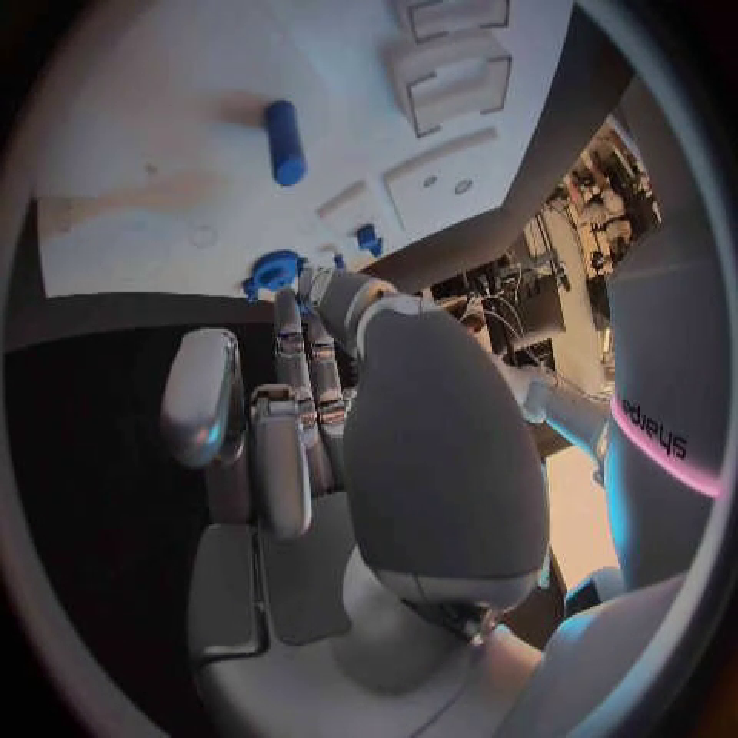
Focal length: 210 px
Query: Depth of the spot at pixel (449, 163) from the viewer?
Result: about 144 mm
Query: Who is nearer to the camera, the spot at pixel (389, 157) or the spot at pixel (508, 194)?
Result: the spot at pixel (389, 157)
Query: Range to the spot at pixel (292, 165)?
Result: about 69 mm
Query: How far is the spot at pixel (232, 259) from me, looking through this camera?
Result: about 176 mm
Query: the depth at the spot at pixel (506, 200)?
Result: about 232 mm
